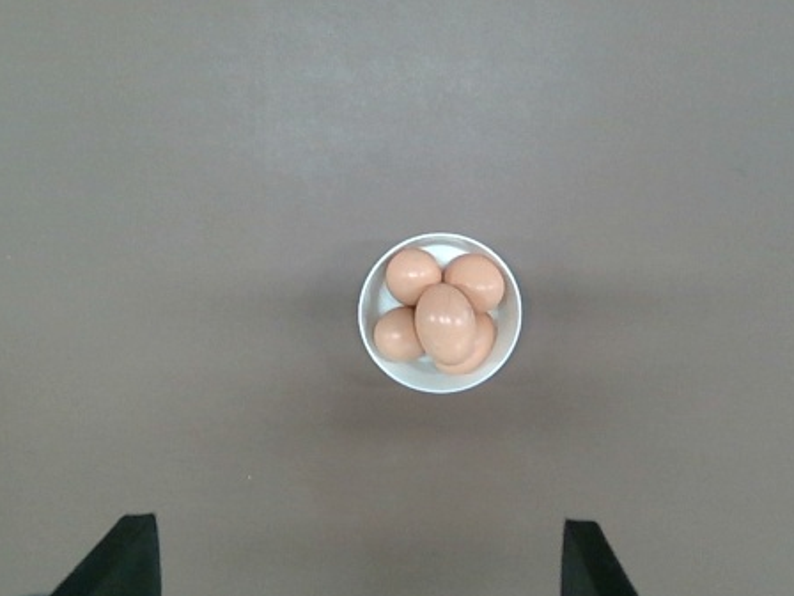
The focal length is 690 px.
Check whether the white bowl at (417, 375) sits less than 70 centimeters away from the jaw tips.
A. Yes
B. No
A
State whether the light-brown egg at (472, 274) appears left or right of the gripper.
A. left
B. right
B
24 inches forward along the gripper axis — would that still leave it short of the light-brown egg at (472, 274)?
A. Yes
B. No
B
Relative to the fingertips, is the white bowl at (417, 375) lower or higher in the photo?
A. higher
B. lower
A
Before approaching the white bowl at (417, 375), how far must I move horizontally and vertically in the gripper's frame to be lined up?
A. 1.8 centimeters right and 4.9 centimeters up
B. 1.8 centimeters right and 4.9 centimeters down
B
